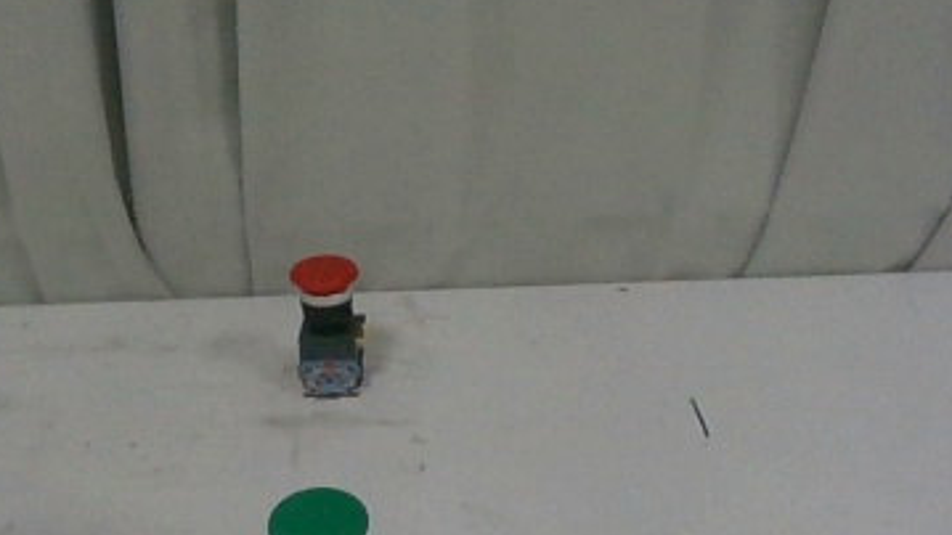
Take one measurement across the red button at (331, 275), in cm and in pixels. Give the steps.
Real size ≈ 3.7 cm
Opposite edges: (290, 275), (356, 275)
Size in the image = 356 - 290 = 66 px
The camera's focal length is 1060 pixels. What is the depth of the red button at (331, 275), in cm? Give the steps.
Depth = focal length * real size / size in the image = 1060 * 3.7 / 66 = 59.4 cm
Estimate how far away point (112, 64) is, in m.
0.620
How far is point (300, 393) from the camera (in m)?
0.616
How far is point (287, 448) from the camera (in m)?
0.570
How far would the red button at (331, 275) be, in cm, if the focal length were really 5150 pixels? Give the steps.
Depth = focal length * real size / size in the image = 5150 * 3.7 / 66 = 288.7 cm
